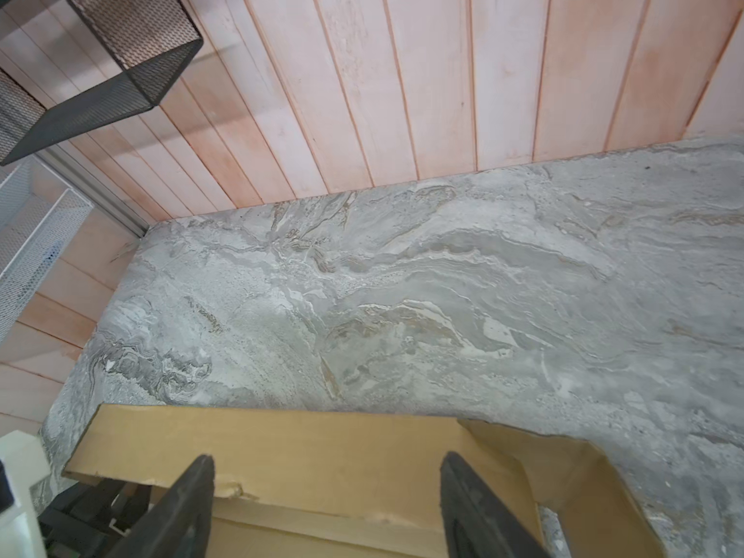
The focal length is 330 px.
> How far are the pincers' tips from the cardboard near 327,482? No need to be exact. Write numbers in words.
eight centimetres
